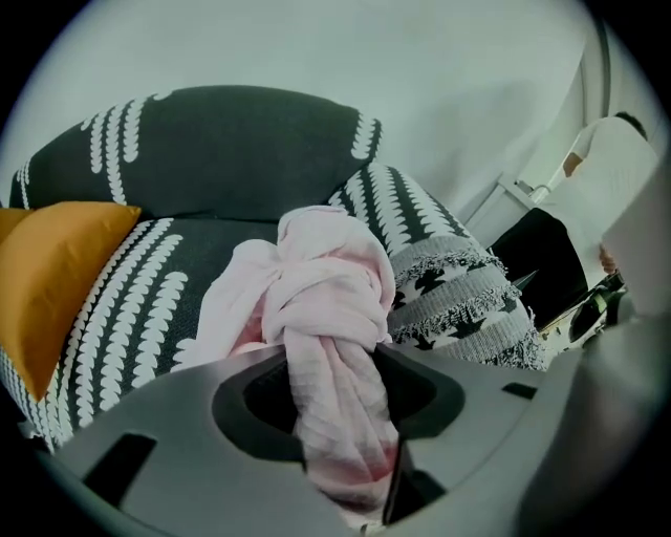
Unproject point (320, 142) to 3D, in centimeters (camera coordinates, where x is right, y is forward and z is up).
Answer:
(-3.6, 29.0, 27.0)

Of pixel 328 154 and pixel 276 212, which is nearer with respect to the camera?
pixel 328 154

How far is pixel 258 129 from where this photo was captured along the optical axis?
237mm

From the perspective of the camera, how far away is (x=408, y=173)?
1.634 feet

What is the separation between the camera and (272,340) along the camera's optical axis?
7.5cm

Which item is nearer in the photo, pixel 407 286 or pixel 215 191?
pixel 407 286

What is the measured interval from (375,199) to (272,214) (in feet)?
0.81

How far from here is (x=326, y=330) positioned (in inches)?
2.77

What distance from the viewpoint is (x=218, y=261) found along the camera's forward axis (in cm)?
24.9

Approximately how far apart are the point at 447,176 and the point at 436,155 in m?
0.13

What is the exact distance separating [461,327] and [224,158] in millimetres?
480

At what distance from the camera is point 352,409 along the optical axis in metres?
0.06

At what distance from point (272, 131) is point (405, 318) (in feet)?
1.36

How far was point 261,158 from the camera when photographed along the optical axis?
0.901 feet

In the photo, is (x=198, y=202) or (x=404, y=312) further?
(x=198, y=202)

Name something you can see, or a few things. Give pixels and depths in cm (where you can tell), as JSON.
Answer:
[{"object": "white wall", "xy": [420, 72]}, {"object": "fringed throw", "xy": [460, 295], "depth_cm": 15.4}, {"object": "orange cushion", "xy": [51, 273]}, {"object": "seat", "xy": [198, 252], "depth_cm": 24.5}, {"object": "pink cloth", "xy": [324, 283]}]

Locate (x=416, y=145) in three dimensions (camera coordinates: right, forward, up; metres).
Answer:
(0.261, 0.410, 0.398)

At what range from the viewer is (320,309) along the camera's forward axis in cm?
7.4
